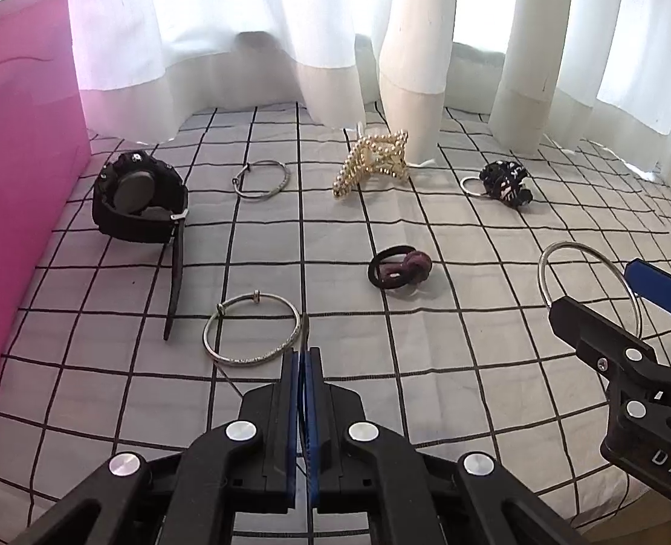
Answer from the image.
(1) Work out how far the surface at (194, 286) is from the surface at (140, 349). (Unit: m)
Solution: It's about 0.052 m.
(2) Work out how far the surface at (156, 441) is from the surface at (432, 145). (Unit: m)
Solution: It's about 0.309 m.
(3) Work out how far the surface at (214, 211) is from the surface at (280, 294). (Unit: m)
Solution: It's about 0.091 m.
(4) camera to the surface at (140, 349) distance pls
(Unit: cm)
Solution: That's 18.1 cm.
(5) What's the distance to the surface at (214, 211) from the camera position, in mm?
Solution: Looks like 259 mm.
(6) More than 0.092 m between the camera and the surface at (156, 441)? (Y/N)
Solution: Y.
